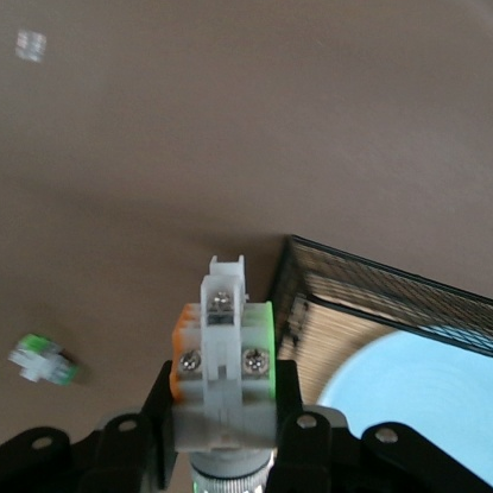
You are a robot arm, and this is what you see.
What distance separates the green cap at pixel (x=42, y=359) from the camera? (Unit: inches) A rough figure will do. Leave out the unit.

19

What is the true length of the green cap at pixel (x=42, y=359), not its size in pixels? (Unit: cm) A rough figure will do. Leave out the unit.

7

